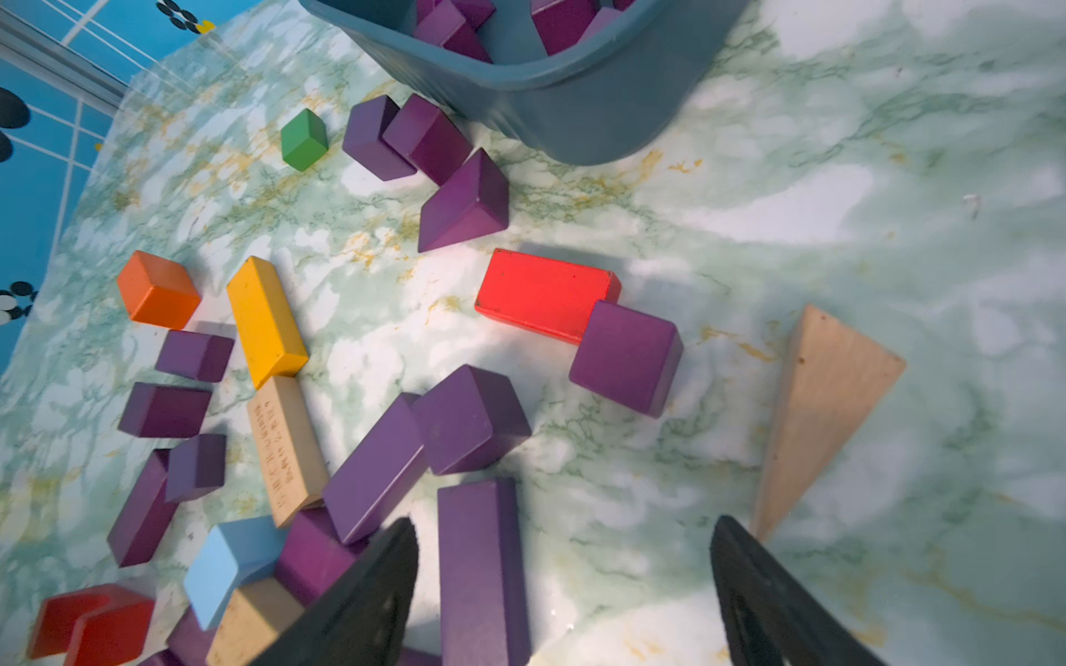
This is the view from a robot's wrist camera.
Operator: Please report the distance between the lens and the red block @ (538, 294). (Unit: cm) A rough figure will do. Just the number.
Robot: 16
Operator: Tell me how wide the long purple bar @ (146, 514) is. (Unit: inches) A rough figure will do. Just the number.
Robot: 1
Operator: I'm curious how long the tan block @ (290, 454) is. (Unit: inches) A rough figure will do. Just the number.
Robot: 3
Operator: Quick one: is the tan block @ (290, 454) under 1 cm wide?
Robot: Nope
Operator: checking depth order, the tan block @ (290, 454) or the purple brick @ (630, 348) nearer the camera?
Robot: purple brick
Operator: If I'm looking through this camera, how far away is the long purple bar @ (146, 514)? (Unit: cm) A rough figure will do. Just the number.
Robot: 22
